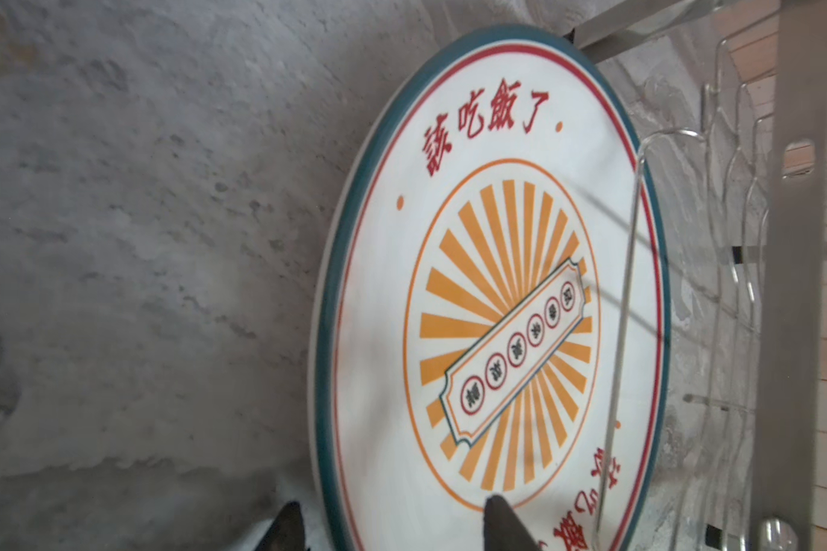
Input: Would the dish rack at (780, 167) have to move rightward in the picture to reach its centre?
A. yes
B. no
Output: B
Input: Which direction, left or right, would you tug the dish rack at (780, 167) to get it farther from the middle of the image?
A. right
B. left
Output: A
